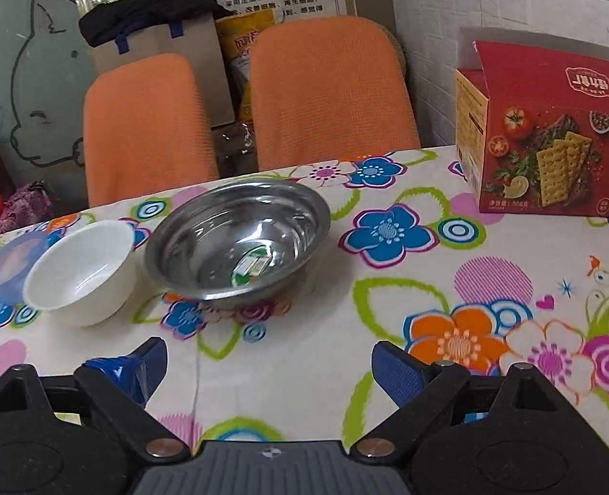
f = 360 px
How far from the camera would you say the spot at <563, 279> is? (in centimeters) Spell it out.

Twenty-four centimetres.

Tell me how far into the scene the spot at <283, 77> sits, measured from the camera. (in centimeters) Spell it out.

Seventy-eight centimetres.

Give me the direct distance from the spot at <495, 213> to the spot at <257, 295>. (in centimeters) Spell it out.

Twenty-four centimetres.

